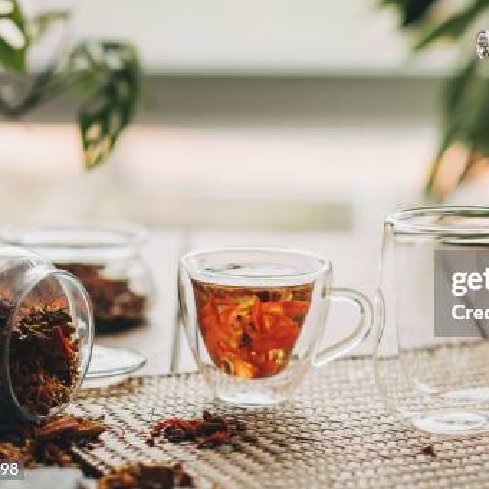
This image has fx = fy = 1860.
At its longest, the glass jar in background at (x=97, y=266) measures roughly 11.9 centimetres.
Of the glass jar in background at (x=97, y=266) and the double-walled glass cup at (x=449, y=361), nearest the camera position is the double-walled glass cup.
